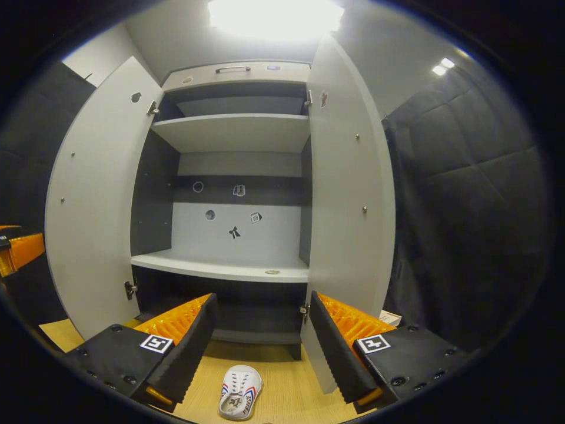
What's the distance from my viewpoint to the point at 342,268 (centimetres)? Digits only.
23.4

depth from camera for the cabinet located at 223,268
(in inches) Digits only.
16.9

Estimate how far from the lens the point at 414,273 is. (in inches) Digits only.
30.9

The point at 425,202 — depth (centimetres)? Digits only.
74.7

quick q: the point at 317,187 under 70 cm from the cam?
Yes.

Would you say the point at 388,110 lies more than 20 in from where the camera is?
Yes.

